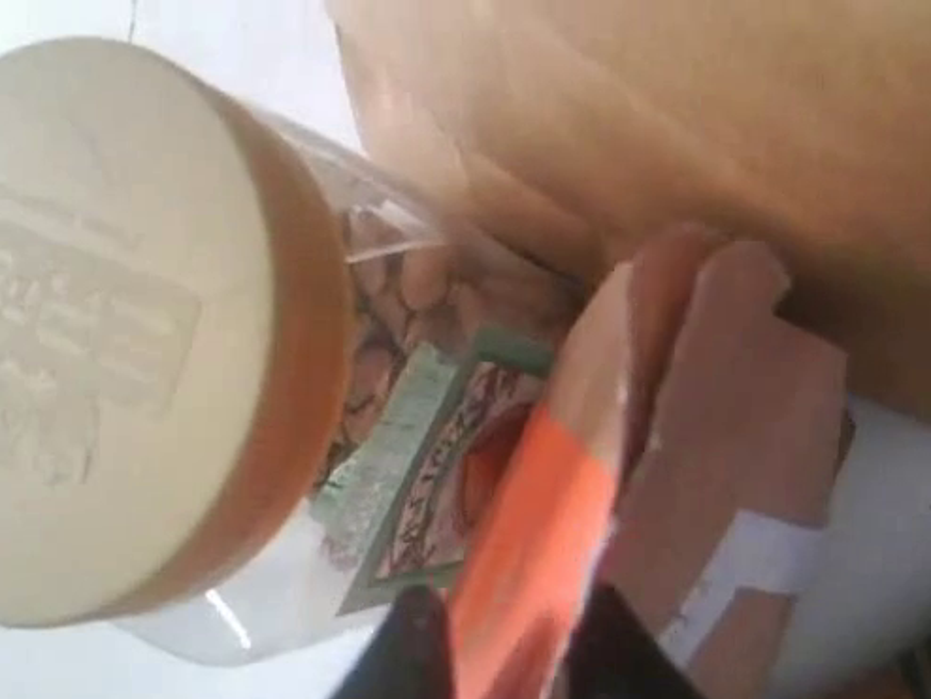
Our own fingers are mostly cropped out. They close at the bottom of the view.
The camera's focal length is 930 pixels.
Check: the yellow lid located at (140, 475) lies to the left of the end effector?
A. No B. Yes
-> B
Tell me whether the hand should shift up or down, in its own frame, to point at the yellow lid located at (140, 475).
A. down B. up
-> B
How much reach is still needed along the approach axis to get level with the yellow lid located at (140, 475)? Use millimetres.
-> 12 millimetres
